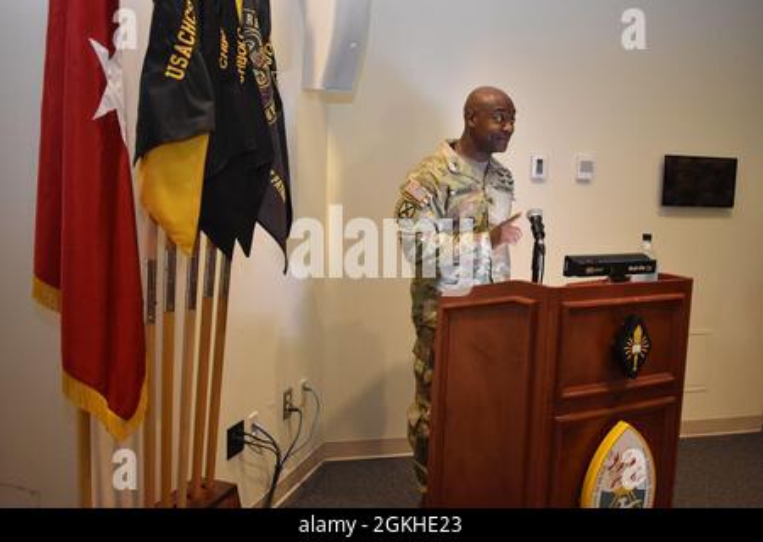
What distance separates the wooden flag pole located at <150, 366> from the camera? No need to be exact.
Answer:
2.7 meters
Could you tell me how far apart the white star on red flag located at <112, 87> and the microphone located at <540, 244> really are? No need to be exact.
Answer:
1.5 meters
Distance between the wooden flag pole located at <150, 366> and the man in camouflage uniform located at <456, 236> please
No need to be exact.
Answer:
1.4 meters
